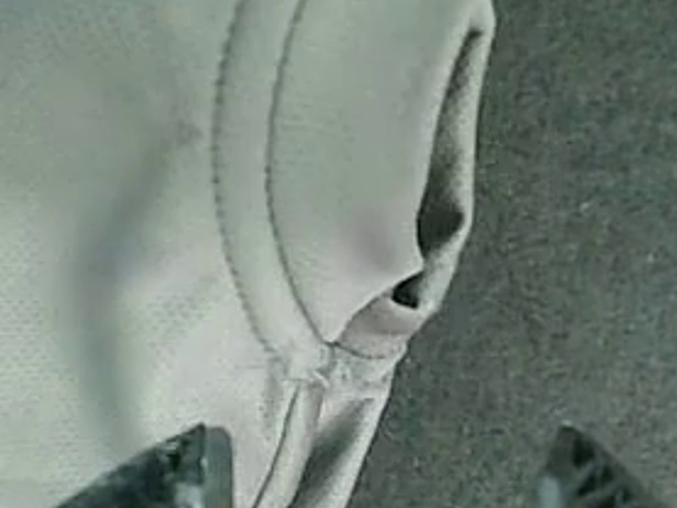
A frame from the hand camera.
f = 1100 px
Operator: distance point (526, 199) and the sleeve at (348, 130)
(in millimetres) A rough figure will do.
Robot: 41 millimeters
Operator: Camera distance of the sleeve at (348, 130)? (in millimetres) A rough figure will do.
Robot: 152 millimeters
Operator: What's the as-the-crow-flies distance from point (62, 20) to point (211, 6)? (in millimetres) A rough figure will do.
Robot: 20 millimeters
Operator: Please identify which of point (651, 413) and point (62, 20) is nearest the camera.
Robot: point (62, 20)
Operator: Report the depth value at point (526, 8). (in millimetres) A rough figure will do.
Robot: 171 millimeters
Operator: Find the distance between point (526, 199) and the camera. (in millimetres) A rough figure will do.
Robot: 180 millimeters
